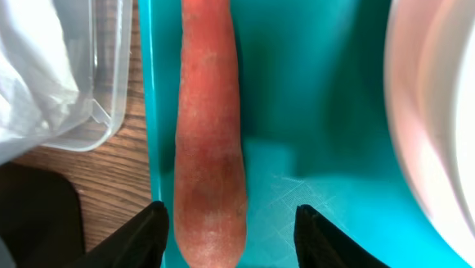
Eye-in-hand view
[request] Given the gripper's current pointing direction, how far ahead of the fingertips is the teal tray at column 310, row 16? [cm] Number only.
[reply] 3.1
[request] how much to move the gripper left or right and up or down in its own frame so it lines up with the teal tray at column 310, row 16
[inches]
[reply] 1.1 to the right / 2.5 up
